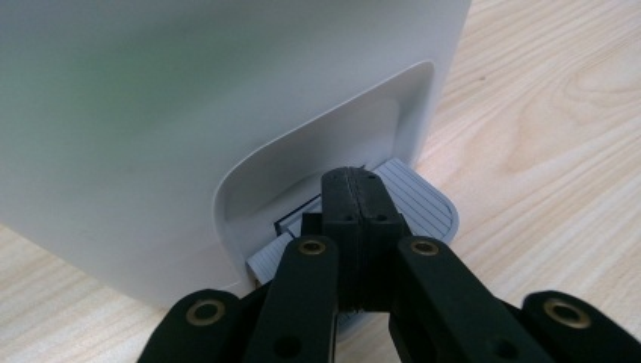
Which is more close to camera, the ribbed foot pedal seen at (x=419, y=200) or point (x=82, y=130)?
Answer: That's point (x=82, y=130).
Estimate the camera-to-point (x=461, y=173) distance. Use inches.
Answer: Roughly 6.2 in.
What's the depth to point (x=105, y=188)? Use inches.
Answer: It's roughly 2.3 in from the lens.
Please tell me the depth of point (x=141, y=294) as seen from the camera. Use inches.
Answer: I'd estimate 3.9 in.
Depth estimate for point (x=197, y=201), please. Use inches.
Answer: Looks like 2.7 in.
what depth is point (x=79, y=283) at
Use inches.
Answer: It's about 5.2 in away.
